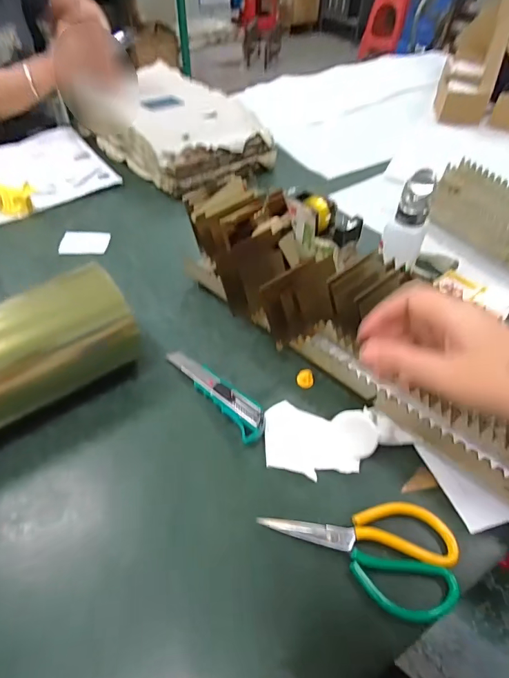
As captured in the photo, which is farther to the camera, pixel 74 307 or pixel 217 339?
pixel 217 339

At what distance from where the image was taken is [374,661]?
0.946ft

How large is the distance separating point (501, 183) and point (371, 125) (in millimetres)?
439

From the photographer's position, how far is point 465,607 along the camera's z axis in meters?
0.89

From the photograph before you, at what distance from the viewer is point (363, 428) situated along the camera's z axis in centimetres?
41.5

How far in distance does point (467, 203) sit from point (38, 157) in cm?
86.3

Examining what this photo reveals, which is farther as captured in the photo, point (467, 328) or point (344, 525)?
point (344, 525)

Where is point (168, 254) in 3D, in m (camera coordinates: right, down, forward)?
(-0.145, -0.122, 0.690)

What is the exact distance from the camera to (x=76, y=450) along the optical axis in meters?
0.42

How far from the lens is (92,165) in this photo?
2.942 feet

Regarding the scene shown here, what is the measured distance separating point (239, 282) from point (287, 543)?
0.32m

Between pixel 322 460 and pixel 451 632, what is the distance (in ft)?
2.83

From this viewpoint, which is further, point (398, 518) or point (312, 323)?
point (312, 323)

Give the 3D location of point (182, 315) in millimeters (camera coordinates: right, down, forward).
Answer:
(-108, -21, 591)

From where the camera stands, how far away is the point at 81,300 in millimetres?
446

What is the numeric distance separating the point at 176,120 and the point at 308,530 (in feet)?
2.64

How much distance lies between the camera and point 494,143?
1006mm

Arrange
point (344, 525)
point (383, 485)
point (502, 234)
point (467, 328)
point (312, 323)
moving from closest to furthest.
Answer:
1. point (467, 328)
2. point (344, 525)
3. point (383, 485)
4. point (312, 323)
5. point (502, 234)

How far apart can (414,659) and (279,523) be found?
2.751ft

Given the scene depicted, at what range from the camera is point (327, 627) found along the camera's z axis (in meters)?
0.30

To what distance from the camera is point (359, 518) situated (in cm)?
36.0

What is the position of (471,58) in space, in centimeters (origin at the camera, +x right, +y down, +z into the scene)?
(54.2, -66.3, 120.1)

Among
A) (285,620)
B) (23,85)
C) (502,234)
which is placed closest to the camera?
(285,620)
